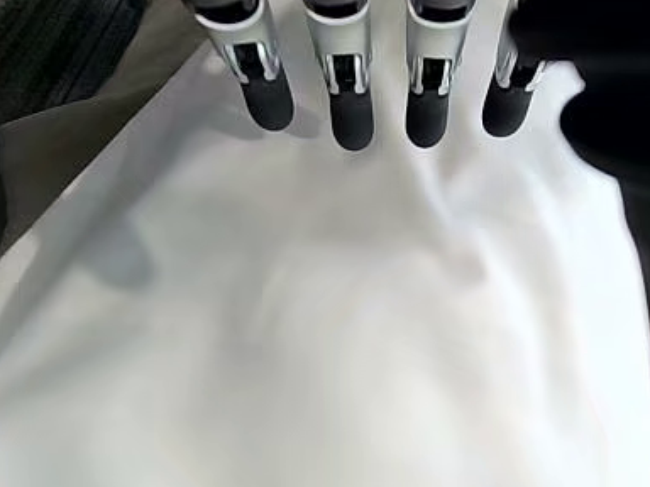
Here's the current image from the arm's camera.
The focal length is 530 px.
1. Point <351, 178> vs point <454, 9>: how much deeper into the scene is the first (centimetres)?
approximately 7.2 cm
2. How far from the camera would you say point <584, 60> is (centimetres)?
approximately 5.3 cm
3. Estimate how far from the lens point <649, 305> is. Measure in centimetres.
approximately 6.6 cm
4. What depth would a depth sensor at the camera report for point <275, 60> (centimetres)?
approximately 14.2 cm
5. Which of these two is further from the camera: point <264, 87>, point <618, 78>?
point <264, 87>
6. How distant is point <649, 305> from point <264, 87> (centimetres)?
approximately 11.4 cm
